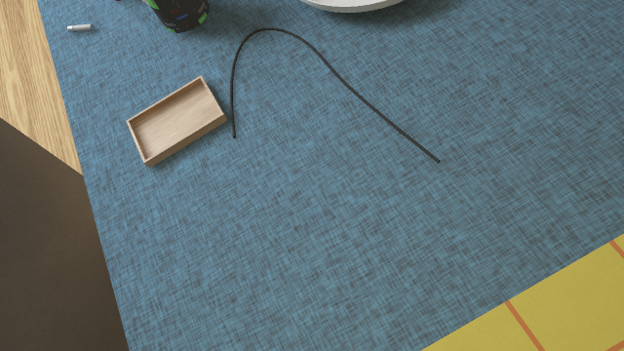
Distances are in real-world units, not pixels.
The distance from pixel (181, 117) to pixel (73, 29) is 11.3 inches.
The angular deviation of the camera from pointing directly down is 31 degrees.
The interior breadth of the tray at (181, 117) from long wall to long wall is 2.9 inches.
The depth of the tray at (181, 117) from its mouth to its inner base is 0.4 inches.
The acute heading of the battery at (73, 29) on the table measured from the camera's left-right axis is 8 degrees.
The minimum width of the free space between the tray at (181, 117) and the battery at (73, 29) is 8.6 inches.
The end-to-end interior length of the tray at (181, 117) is 4.3 inches.
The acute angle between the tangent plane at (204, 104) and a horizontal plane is 0 degrees.
